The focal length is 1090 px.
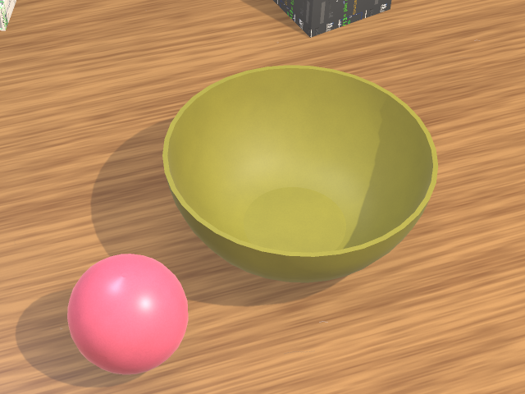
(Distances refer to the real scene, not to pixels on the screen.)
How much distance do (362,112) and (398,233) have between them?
124mm

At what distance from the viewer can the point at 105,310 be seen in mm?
572

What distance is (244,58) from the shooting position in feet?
2.675

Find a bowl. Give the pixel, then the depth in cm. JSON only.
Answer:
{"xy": [299, 171], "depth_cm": 72.4}

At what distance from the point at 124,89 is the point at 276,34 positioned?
130 millimetres

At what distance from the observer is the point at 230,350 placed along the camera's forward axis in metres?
0.630

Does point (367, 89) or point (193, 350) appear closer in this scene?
point (193, 350)

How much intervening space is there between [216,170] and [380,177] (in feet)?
0.346

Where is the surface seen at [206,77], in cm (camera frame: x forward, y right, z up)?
(79.9, -4.1, 8.8)

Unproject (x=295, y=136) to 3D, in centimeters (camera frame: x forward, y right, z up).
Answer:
(72.4, 2.2, 4.0)

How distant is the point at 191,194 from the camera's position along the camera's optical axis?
0.675m

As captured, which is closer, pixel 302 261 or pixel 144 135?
pixel 302 261

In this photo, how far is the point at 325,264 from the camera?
602 mm

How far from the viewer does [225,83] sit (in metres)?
0.693

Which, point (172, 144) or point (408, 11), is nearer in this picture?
point (172, 144)

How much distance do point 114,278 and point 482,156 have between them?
0.296 meters

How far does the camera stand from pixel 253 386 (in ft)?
2.011

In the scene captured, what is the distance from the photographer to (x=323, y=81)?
2.323 ft
